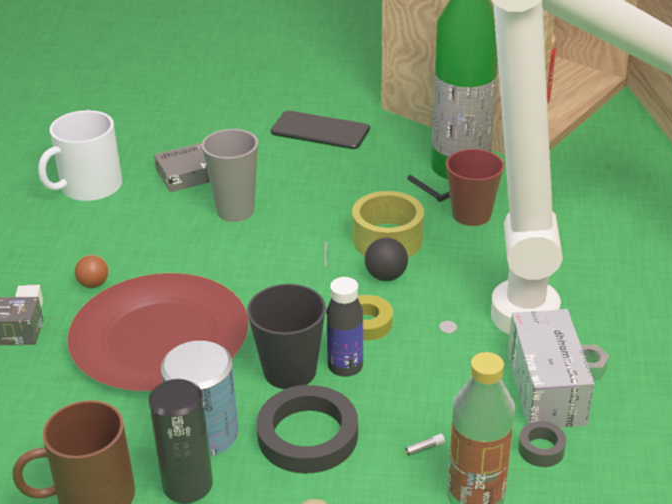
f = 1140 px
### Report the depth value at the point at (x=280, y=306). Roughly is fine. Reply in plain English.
I'd estimate 4 ft.

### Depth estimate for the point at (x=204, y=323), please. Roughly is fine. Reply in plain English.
Around 5 ft.

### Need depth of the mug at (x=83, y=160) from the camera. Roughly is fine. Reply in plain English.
The depth is 5 ft.

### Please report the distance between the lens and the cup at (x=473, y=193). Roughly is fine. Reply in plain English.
5 ft from the camera.

